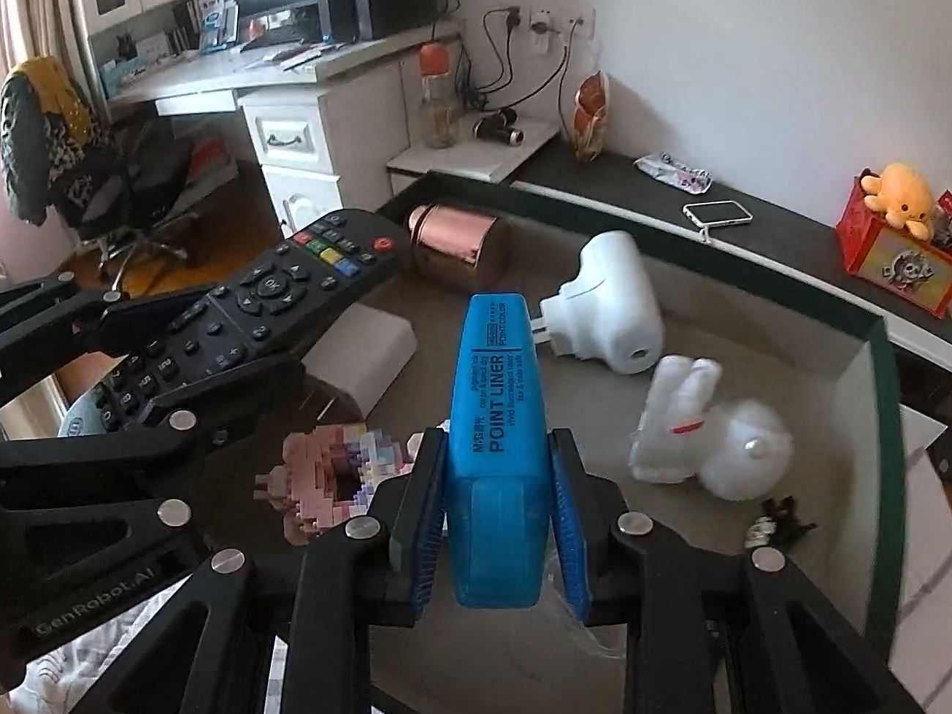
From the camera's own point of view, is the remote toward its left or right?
left
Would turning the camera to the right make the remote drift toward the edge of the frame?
yes
